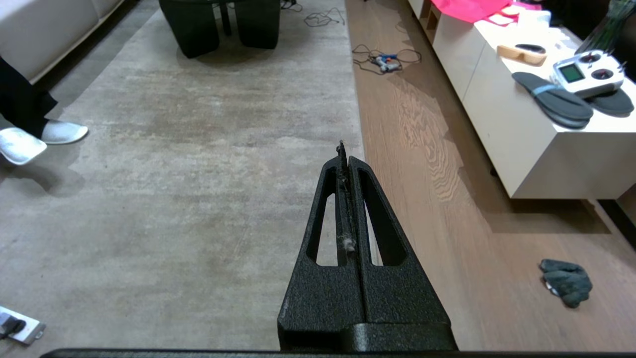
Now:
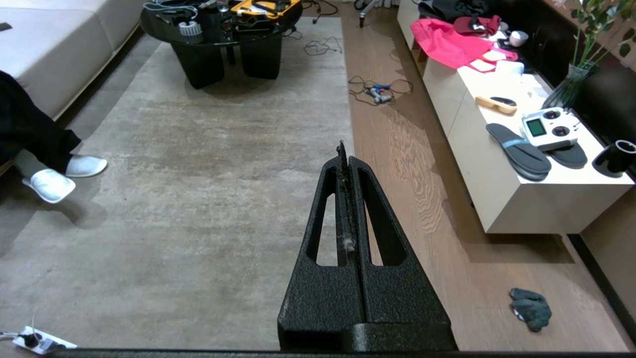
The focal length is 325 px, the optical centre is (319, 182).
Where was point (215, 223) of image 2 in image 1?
[205, 191]
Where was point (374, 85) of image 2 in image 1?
[380, 54]
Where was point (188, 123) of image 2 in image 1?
[179, 90]
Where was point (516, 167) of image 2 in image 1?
[550, 115]
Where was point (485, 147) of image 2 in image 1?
[509, 100]
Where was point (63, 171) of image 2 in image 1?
[38, 136]
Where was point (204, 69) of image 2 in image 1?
[198, 38]
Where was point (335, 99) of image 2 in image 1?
[337, 68]
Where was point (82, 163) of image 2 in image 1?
[59, 129]
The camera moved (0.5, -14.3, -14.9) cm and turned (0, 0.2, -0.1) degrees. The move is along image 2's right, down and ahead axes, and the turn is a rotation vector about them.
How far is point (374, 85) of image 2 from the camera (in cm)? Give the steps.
In image 1: (380, 54)
Lens distortion: small
Without the rotation = (380, 54) rotated by (0, -0.2, 0.1) degrees = (379, 54)
Shift in y = 54 - 85 = -31 px
Pixels from centre = 54 - 182 = -128 px
Depth = (focal length × move down - pixels from centre × move ahead) / shift = (325 × (-14.3) - (-128) × (-14.9)) / (-31) = (-4647.5 - 1907.2) / (-31) = -6554.7 / (-31) = 211.4 cm
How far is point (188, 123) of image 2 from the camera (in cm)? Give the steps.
In image 1: (179, 90)
Lens distortion: small
Without the rotation = (179, 90) rotated by (0, -0.2, 0.1) degrees = (178, 90)
Shift in y = 90 - 123 = -33 px
Pixels from centre = 90 - 182 = -92 px
Depth = (focal length × move down - pixels from centre × move ahead) / shift = (325 × (-14.3) - (-92) × (-14.9)) / (-33) = (-4647.5 - 1370.8) / (-33) = -6018.3 / (-33) = 182.4 cm
